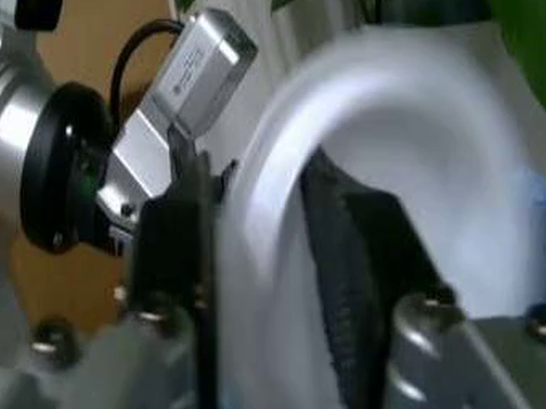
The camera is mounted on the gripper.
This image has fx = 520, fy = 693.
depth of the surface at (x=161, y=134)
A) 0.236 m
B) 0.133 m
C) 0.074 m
A)
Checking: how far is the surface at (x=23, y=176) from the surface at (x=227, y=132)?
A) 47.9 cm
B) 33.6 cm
A)
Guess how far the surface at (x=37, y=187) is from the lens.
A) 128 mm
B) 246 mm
B)
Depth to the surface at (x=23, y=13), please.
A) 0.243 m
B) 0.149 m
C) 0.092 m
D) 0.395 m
A)
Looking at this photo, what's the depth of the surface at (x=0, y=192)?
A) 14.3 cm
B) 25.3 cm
B)
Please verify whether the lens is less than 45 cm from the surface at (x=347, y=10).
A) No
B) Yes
A)
